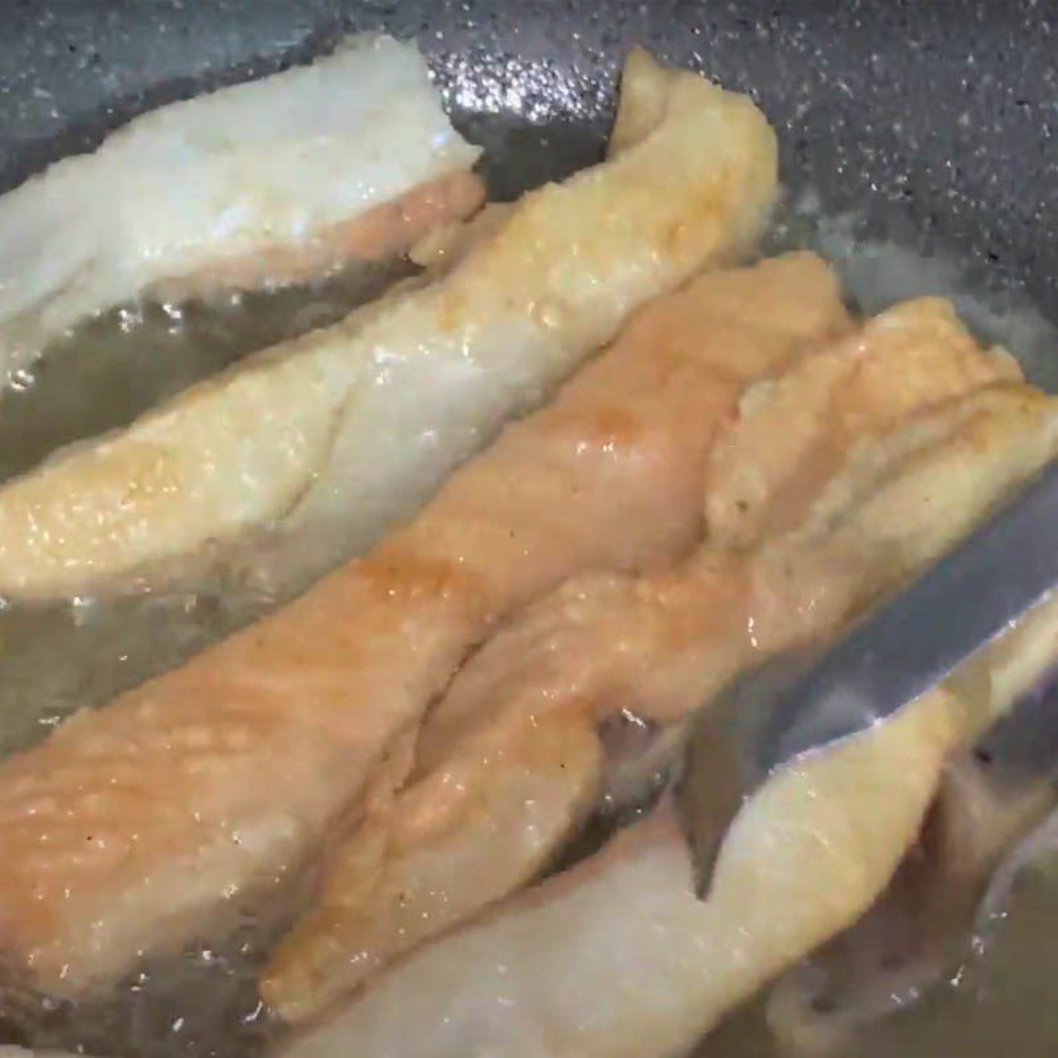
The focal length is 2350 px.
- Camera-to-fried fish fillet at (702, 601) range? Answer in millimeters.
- around 326mm
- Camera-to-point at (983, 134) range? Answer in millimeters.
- around 405mm
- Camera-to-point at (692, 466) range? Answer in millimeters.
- around 347mm
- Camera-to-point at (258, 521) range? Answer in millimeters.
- around 354mm
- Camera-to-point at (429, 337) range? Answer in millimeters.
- around 361mm
